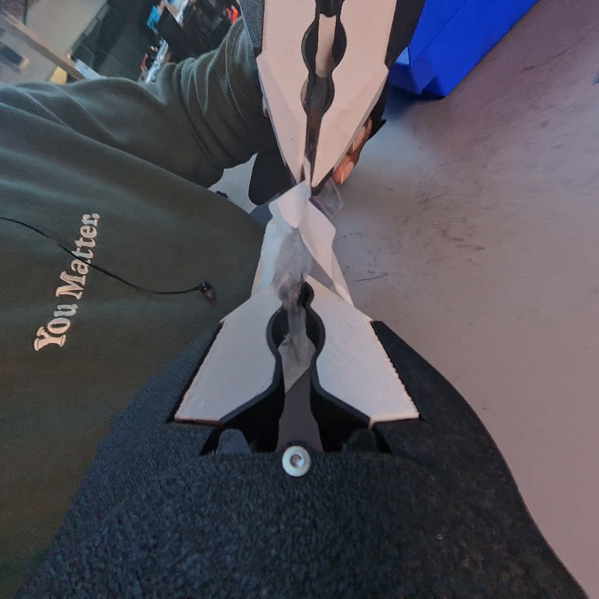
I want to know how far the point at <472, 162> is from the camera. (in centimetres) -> 18.7 centimetres.
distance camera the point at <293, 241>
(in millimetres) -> 104 millimetres.
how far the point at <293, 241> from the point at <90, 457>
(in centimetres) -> 22.8 centimetres.
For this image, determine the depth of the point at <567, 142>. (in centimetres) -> 15.0 centimetres.
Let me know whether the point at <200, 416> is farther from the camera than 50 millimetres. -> Yes.
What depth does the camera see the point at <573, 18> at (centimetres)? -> 16.9 centimetres.
